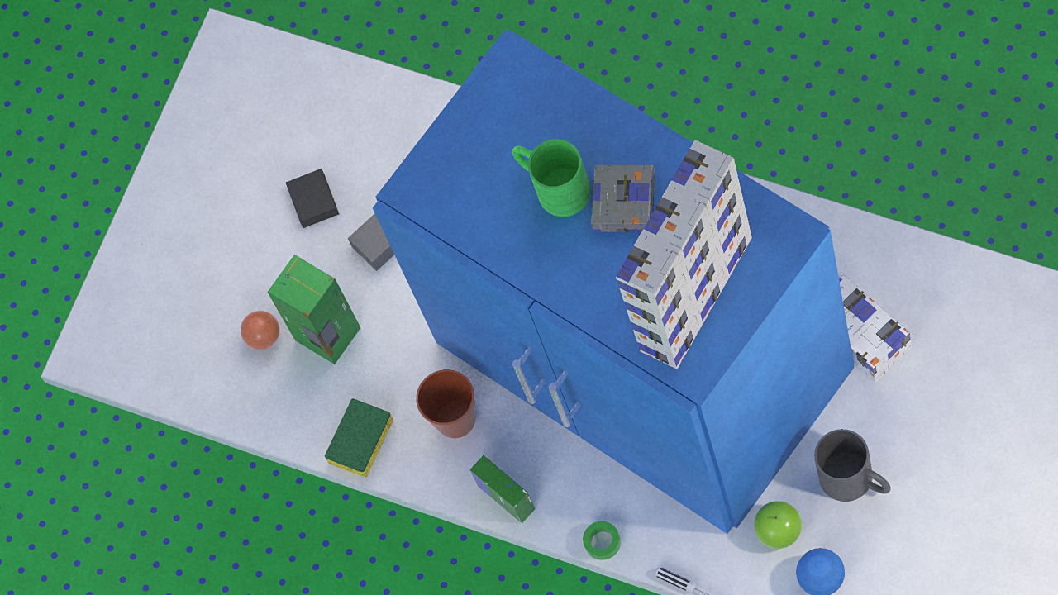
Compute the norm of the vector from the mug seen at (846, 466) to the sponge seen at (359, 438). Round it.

~0.7 m

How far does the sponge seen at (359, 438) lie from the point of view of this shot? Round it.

Approximately 5.1 m.

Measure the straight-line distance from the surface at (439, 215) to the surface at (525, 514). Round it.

Approximately 0.6 m.

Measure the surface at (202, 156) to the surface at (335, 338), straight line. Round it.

Approximately 0.4 m.

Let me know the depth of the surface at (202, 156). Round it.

5.4 m, roughly.

